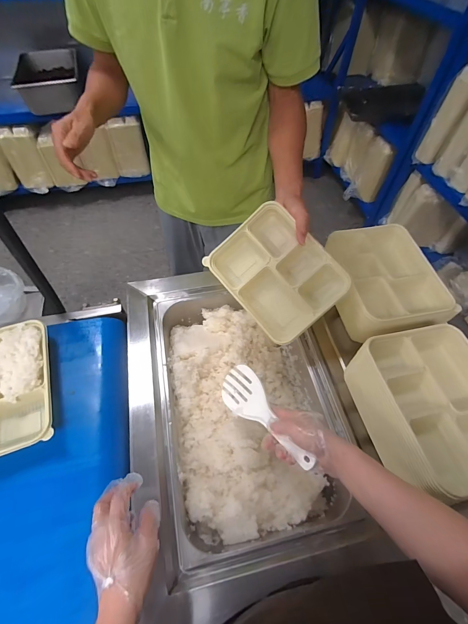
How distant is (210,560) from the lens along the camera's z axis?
1.560 ft

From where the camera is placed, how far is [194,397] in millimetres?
664

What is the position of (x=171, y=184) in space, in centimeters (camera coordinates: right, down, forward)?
(-16.6, -33.8, 79.3)

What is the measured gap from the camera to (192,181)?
2.478 ft

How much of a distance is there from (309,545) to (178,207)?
80.9 cm

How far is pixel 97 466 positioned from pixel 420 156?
5.445ft

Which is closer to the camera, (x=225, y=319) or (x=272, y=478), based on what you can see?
(x=272, y=478)

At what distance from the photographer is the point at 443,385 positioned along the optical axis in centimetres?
54.5

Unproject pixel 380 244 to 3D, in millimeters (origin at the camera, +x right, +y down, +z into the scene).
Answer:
(364, -167, 745)

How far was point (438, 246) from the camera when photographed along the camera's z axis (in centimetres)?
156.5

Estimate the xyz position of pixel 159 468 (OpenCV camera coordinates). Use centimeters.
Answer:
(-13.3, 27.8, 53.4)

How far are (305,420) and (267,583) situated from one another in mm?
422

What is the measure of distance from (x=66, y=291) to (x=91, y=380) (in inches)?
42.88

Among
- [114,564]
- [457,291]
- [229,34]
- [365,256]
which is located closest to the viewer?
[114,564]

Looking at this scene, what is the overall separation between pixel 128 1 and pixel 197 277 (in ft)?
2.313

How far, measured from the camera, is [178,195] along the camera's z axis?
80.9 centimetres

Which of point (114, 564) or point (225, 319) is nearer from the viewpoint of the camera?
point (114, 564)

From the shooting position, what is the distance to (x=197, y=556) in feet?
1.564

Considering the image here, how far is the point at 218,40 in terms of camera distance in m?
0.536

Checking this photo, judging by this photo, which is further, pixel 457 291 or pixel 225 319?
pixel 457 291

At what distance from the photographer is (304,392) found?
0.666 m

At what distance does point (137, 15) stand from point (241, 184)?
0.363 meters

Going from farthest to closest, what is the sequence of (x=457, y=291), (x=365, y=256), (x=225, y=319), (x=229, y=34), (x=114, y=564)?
(x=457, y=291) > (x=225, y=319) > (x=365, y=256) > (x=229, y=34) > (x=114, y=564)
